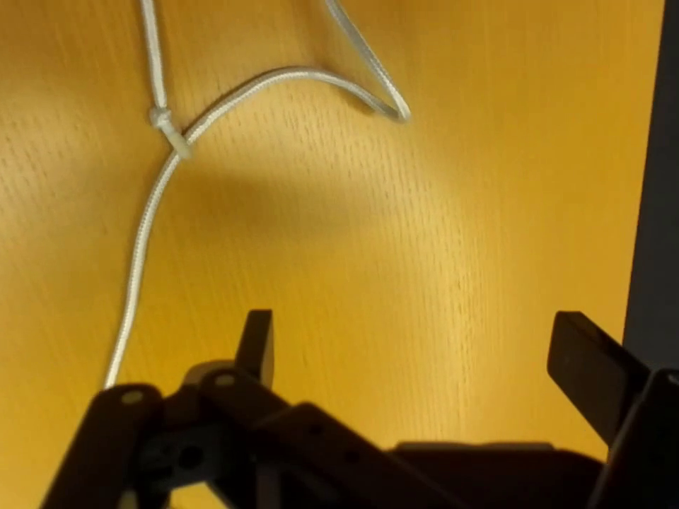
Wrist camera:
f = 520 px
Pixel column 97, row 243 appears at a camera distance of 10.8 inches.
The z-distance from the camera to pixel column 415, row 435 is 15.6 inches.
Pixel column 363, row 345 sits 13.9 inches from the camera.
